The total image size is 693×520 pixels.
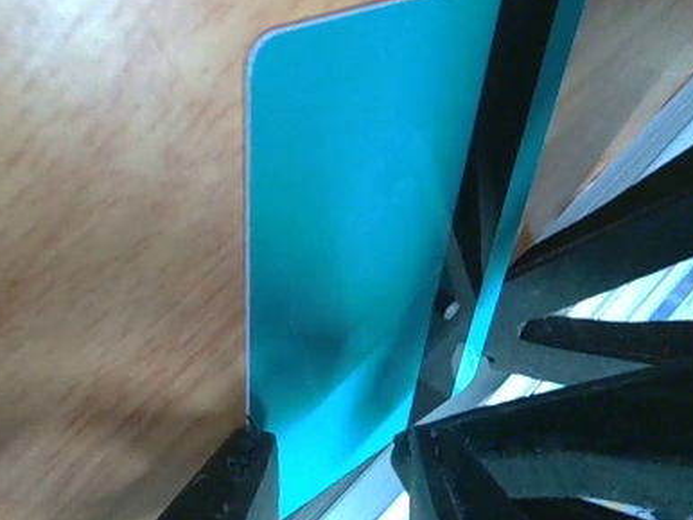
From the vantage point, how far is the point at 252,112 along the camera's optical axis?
0.063m

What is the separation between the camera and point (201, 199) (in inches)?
2.58

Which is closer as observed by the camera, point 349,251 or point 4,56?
point 4,56

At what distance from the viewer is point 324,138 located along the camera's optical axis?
0.072 meters

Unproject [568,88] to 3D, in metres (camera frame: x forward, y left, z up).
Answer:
(0.103, -0.033, 0.026)

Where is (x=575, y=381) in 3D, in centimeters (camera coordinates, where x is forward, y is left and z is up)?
(13.9, -4.5, -2.4)

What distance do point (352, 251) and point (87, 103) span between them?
0.138ft

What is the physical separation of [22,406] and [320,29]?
44mm

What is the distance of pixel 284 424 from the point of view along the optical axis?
0.329 feet

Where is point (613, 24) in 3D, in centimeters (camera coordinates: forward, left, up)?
(10.1, -3.9, 3.5)

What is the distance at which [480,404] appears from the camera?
157mm

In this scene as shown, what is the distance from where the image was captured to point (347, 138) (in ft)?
0.243

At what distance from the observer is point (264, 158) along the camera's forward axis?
0.222 ft

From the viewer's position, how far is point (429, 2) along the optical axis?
0.233 feet

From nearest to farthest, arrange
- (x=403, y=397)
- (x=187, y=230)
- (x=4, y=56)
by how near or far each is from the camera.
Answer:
(x=4, y=56)
(x=187, y=230)
(x=403, y=397)

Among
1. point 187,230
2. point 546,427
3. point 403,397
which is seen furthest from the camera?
point 403,397

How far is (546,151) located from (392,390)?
4.6cm

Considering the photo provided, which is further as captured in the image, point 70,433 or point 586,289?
point 586,289

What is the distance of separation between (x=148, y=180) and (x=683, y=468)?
0.199ft

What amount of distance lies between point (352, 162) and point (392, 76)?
10 millimetres

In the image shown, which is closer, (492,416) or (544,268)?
(492,416)

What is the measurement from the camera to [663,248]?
0.376ft

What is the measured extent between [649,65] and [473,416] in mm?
68
